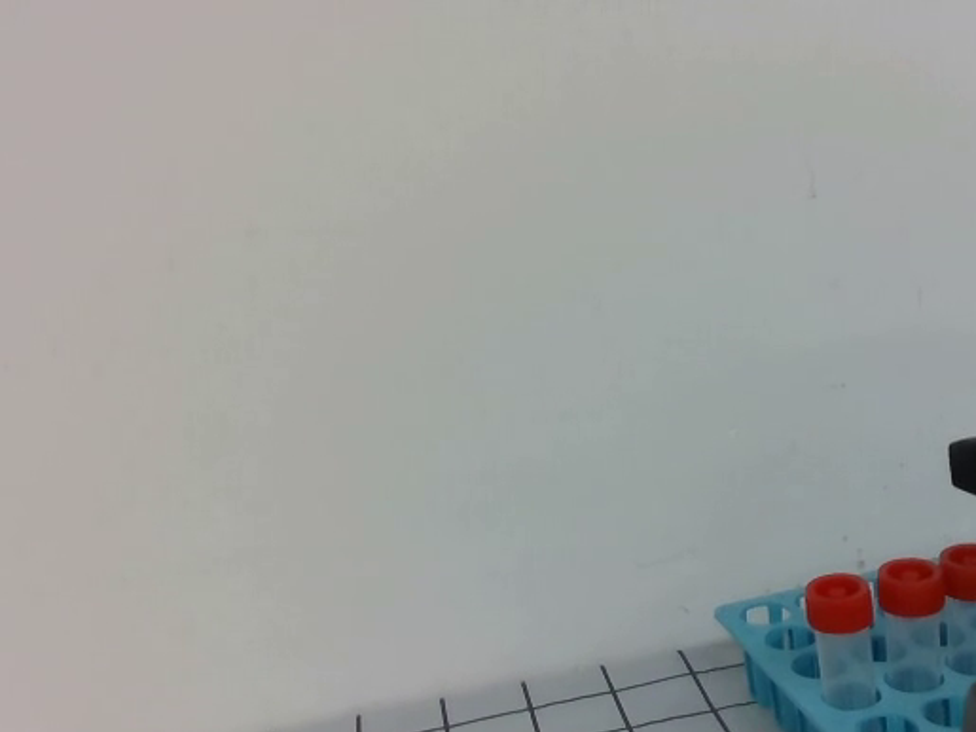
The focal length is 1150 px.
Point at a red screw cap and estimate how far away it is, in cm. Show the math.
Location: (836, 598)
Endpoints: (806, 603), (872, 603)
Span in pixels = 872 − 806 = 66 px
Actual span ≈ 2.9 cm
Distance from the camera = focal length × actual span / span in pixels = 1150 × 2.9 / 66 = 50.5 cm
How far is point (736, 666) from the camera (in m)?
0.653
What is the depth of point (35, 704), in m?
0.601
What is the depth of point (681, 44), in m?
0.591
